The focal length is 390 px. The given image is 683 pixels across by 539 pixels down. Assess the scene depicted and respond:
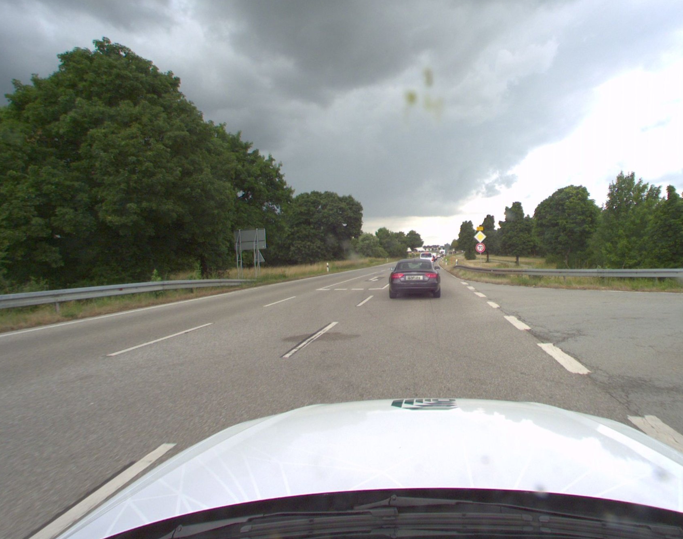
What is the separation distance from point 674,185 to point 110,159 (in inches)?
1284

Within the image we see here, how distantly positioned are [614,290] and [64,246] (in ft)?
80.1

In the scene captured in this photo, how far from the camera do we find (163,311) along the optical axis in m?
12.7

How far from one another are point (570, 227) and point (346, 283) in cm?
2984

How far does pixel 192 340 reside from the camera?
311 inches

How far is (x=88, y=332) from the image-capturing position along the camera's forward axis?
939 centimetres

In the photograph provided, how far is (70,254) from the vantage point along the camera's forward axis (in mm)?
20586

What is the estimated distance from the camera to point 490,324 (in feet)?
26.5

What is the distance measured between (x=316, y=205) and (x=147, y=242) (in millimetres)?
31771

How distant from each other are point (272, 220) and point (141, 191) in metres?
16.9

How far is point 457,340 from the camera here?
268 inches

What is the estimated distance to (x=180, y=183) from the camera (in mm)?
19077

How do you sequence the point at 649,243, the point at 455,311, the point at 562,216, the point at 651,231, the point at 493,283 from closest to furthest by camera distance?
the point at 455,311 → the point at 493,283 → the point at 651,231 → the point at 649,243 → the point at 562,216

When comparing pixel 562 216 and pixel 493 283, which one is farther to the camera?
pixel 562 216

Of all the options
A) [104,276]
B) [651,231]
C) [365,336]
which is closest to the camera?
[365,336]

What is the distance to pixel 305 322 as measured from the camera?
9500 millimetres

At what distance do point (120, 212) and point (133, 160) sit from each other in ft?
7.62

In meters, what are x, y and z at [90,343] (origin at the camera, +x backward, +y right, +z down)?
(-8.11, -4.32, 1.28)

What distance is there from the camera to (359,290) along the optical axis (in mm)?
17378

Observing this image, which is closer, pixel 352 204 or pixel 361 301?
pixel 361 301

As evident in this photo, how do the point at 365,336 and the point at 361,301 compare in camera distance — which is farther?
the point at 361,301

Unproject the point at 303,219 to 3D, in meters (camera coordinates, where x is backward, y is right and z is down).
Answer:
(-51.59, -4.27, -6.32)

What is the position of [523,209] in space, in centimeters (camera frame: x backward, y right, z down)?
(-5950, 2993, -965)
